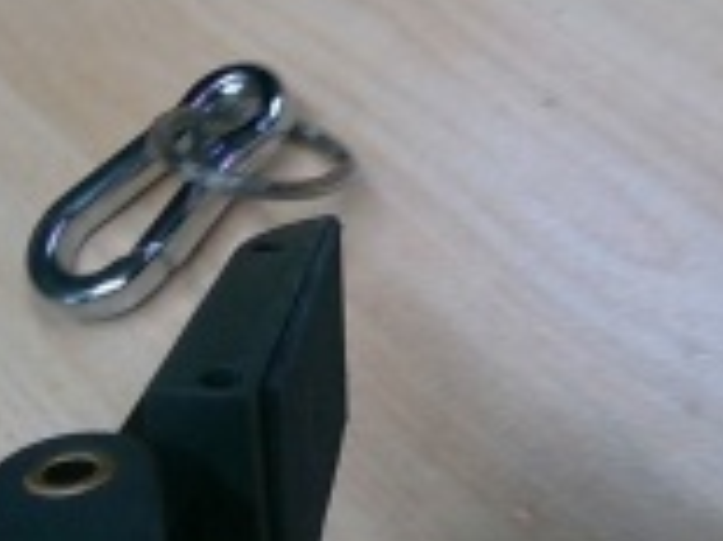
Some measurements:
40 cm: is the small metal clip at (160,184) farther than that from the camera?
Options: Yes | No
No
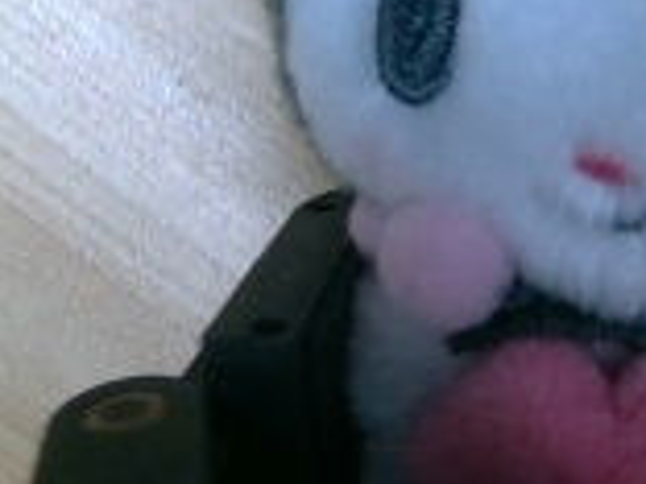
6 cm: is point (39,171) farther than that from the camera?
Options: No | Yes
Yes
